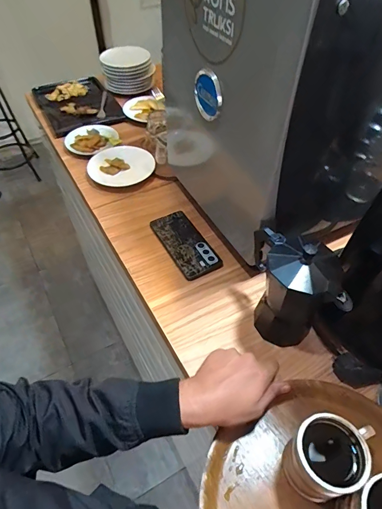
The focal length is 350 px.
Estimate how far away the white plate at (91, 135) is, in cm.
90.6
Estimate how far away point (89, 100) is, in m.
1.01
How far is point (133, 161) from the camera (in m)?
0.83
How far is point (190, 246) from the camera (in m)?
0.68
